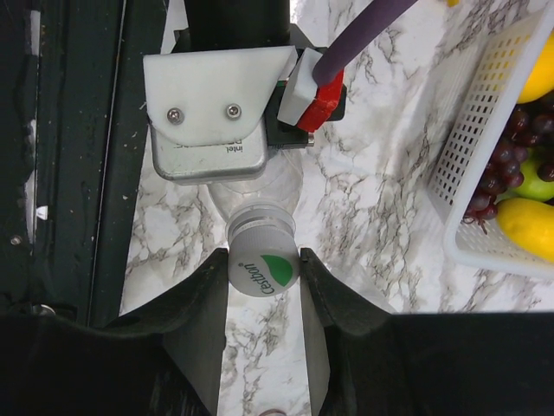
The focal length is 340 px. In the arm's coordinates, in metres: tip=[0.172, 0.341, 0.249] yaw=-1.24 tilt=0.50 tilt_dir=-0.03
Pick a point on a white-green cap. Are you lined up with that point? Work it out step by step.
White-green cap: pixel (264, 259)
Where the gripper would land: (265, 254)
Gap right in the image ≈ -0.002 m
Gap up in the image ≈ 0.004 m
Image right, in the arm's axes = (cos(yaw), sin(yaw)) = (cos(-1.24), sin(-1.24)) = (0.325, -0.946)
Image up, in the arm's axes = (-sin(yaw), cos(yaw)) = (0.946, 0.325)
Move = gap right * image right + gap up * image up = -0.002 * (0.325, -0.946) + 0.004 * (0.946, 0.325) = (0.003, 0.003) m
New position = tip + move = (0.172, 0.341) + (0.003, 0.003) = (0.175, 0.344) m
Distance to move = sqrt(0.003^2 + 0.003^2) = 0.004 m
Lined up (within 0.02 m)? 0.004 < 0.02, so yes
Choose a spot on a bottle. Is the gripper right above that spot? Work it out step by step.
Bottle: pixel (256, 207)
Where the gripper would land: (265, 254)
Gap right in the image ≈ -0.001 m
Gap up in the image ≈ 0.017 m
Image right, in the arm's axes = (cos(yaw), sin(yaw)) = (cos(-1.24), sin(-1.24)) = (0.325, -0.946)
Image up, in the arm's axes = (-sin(yaw), cos(yaw)) = (0.946, 0.325)
Move = gap right * image right + gap up * image up = -0.001 * (0.325, -0.946) + 0.017 * (0.946, 0.325) = (0.016, 0.006) m
New position = tip + move = (0.172, 0.341) + (0.016, 0.006) = (0.188, 0.347) m
Distance to move = sqrt(0.016^2 + 0.006^2) = 0.017 m
Lined up (within 0.02 m)? 0.017 < 0.02, so yes
